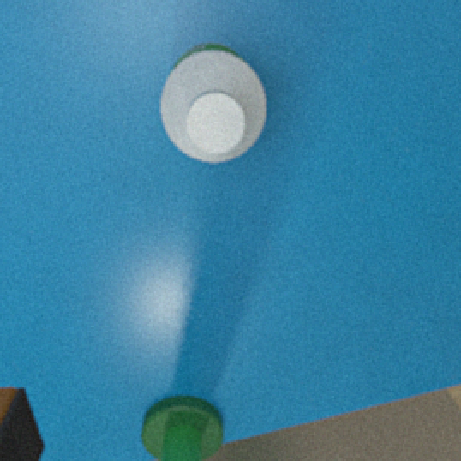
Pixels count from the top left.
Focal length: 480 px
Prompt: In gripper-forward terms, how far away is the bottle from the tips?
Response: 7.3 inches.

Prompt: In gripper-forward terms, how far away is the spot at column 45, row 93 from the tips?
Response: 12.4 inches.

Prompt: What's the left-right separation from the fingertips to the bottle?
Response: Left 0.6 inches.

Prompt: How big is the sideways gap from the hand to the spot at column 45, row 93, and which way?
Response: Left 5.6 inches.

